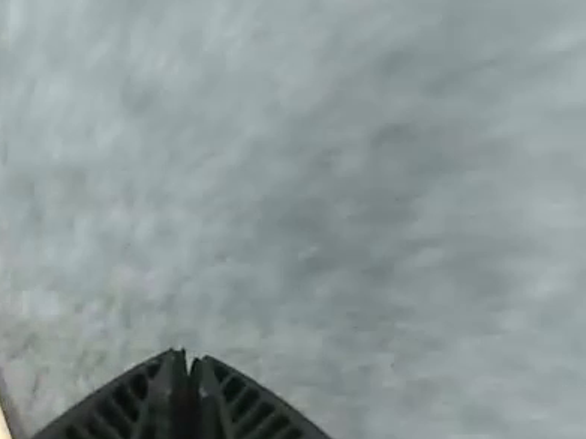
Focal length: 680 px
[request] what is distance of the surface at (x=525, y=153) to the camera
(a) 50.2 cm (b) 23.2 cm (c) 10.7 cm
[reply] b
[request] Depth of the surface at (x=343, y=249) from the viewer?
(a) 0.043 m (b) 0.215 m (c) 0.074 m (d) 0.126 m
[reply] b
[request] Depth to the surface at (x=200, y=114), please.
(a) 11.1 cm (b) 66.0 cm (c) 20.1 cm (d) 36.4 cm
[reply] c
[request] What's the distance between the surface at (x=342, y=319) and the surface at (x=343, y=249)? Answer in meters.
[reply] 0.022 m.
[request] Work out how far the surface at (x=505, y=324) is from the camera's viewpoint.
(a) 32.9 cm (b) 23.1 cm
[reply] b
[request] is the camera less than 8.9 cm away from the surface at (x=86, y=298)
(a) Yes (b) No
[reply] b
